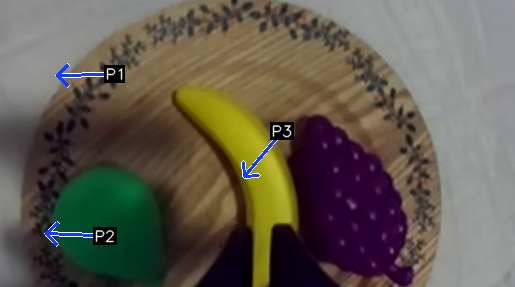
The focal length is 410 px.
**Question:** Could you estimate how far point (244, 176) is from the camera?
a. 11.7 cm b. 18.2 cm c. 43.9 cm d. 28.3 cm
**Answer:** d

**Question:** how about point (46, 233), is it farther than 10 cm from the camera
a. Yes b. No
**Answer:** a

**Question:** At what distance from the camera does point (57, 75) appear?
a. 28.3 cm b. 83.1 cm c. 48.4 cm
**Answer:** a

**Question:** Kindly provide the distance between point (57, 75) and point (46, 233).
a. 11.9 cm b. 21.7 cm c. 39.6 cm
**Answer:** a

